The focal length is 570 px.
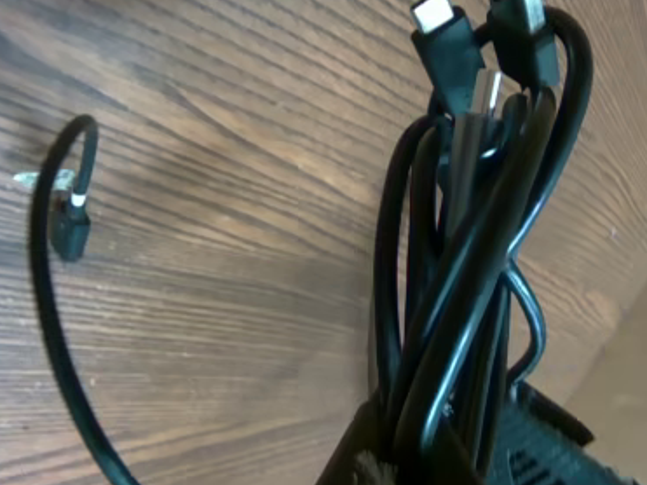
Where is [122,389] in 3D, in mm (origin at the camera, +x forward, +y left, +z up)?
(279, 91, -68)

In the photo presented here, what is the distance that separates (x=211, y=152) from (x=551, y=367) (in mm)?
618

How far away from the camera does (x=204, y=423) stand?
329mm

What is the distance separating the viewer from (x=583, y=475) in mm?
163

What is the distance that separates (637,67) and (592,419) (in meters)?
0.61

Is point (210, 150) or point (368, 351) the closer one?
point (210, 150)

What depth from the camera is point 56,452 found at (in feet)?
0.90

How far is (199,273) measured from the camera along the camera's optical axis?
0.885 feet

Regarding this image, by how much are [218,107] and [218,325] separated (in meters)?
0.12

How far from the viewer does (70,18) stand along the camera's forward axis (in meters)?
0.18

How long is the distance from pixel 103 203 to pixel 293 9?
10.4 cm

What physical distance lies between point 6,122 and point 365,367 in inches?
11.07

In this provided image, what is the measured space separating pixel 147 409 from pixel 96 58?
0.17 meters

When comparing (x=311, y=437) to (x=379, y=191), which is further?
(x=311, y=437)

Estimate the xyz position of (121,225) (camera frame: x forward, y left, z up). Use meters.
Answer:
(0.233, 0.077, 0.007)

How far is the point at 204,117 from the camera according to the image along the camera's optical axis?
229 mm

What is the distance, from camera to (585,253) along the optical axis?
0.57m

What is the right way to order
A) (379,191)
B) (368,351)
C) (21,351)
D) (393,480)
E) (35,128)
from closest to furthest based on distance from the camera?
(393,480) < (35,128) < (21,351) < (379,191) < (368,351)

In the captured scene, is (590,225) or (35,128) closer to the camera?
(35,128)

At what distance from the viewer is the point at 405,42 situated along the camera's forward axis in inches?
10.59

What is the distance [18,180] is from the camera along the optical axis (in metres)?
0.20

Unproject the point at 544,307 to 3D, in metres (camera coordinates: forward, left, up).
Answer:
(0.578, -0.236, -0.070)

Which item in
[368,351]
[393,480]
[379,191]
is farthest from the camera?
[368,351]
